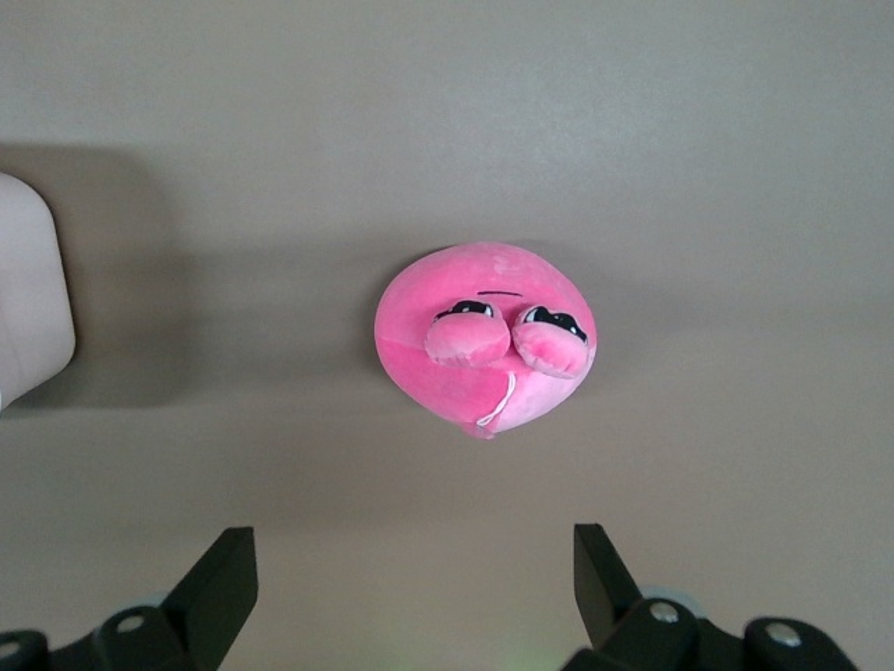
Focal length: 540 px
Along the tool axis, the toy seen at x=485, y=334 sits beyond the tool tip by 17.9 centimetres.
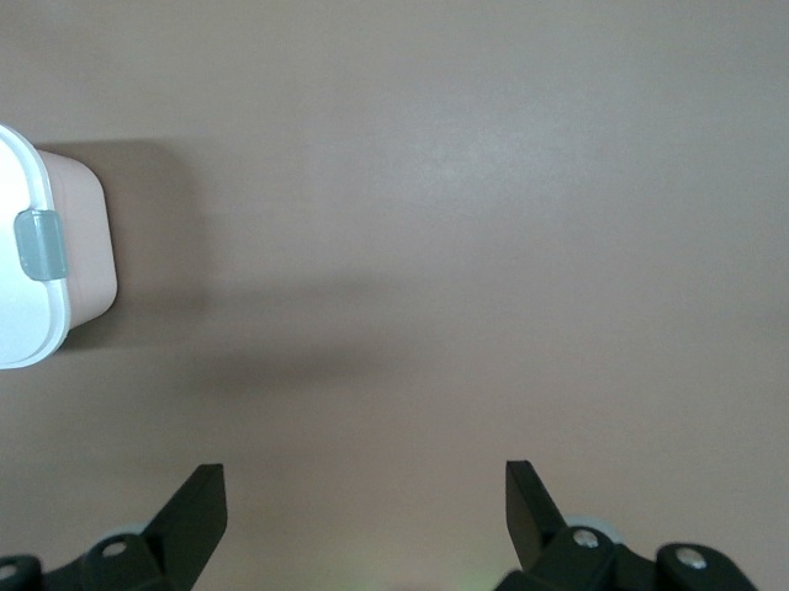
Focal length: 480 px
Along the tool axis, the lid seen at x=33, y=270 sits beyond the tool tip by 28.3 centimetres.
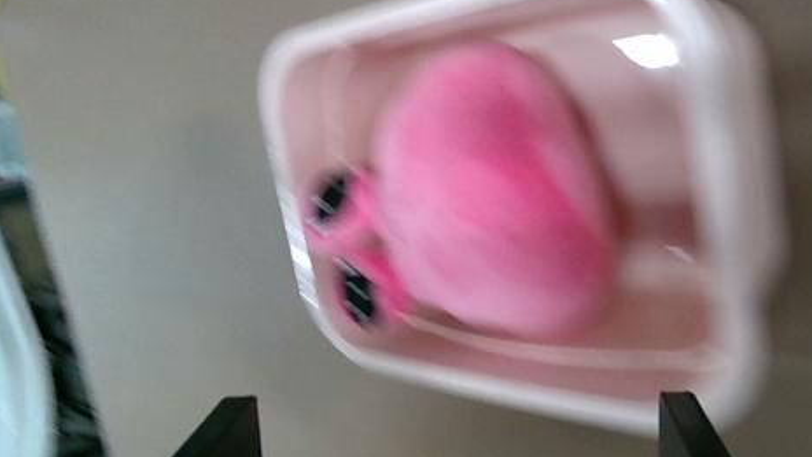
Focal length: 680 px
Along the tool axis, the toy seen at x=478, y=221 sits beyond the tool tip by 24.9 centimetres.
